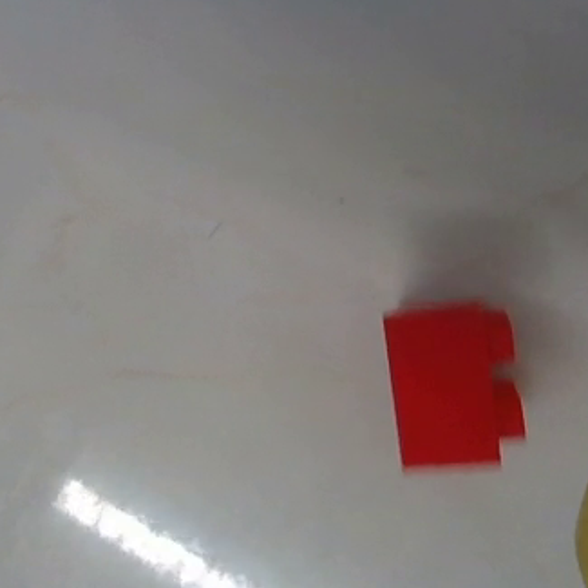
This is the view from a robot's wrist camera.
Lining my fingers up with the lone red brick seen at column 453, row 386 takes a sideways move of 3.7 centimeters to the right.
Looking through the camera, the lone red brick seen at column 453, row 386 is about 14.0 centimeters away.
